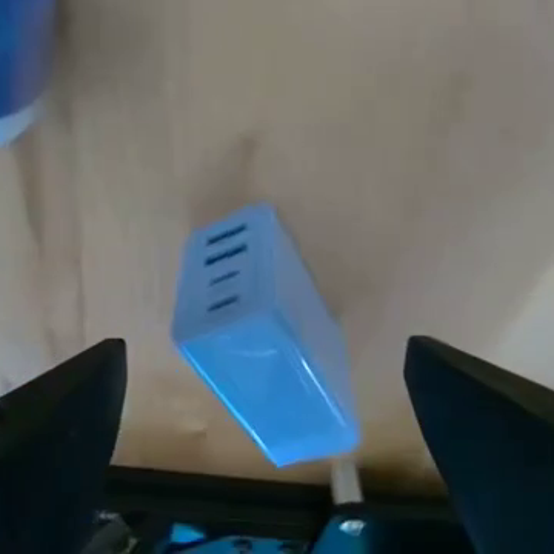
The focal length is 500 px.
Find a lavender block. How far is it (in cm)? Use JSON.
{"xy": [266, 362], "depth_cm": 10.8}
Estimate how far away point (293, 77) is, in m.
0.12
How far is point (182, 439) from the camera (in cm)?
20.8
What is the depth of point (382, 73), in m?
0.12
